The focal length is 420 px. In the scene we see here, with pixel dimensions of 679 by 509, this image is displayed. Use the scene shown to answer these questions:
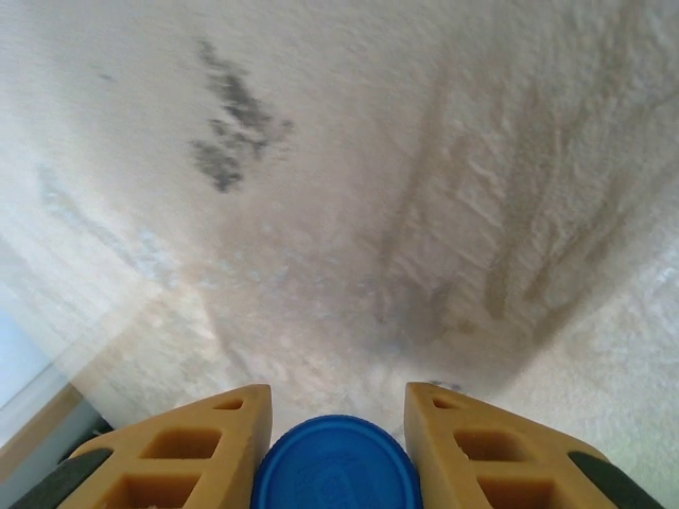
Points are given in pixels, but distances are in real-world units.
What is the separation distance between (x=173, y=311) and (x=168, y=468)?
4.03 inches

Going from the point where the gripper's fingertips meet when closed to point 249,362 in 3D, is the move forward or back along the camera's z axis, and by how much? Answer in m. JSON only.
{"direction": "forward", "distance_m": 0.057}

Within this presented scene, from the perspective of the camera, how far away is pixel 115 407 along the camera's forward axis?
16.77 inches

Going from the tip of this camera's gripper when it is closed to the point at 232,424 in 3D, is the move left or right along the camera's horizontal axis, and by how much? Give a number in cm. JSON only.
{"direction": "left", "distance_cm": 1.9}

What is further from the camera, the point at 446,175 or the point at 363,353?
the point at 363,353

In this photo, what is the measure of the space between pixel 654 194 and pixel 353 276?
53 mm

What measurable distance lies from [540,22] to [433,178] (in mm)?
24

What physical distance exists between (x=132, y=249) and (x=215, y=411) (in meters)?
0.08

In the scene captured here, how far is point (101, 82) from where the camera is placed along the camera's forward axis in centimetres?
8.5

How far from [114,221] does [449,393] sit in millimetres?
107

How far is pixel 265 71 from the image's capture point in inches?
2.53

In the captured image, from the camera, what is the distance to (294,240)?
8.9 centimetres

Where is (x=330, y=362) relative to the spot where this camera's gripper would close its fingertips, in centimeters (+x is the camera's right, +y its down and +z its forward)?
(-0.3, -0.2, 2.6)

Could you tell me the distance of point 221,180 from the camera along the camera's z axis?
0.09m

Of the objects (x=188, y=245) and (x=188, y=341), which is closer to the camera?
(x=188, y=245)

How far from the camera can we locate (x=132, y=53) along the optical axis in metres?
0.07

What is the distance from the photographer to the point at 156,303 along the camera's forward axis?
15.8 centimetres

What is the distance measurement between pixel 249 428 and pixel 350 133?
2.09 inches

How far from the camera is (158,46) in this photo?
71mm

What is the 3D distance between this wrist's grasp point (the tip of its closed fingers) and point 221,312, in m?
0.06

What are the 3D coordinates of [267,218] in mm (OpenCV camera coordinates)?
(-15, -7, 89)

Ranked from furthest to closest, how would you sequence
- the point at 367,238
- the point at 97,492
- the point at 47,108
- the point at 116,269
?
the point at 116,269
the point at 47,108
the point at 367,238
the point at 97,492

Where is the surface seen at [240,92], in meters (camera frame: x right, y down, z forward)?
(-0.016, -0.027, 0.069)

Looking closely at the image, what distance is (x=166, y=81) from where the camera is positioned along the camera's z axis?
0.249 ft

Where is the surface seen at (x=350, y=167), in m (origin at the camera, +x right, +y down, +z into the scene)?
(0.002, -0.014, 0.069)

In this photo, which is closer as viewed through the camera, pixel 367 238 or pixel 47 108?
pixel 367 238

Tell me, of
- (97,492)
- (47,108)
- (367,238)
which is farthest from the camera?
(47,108)
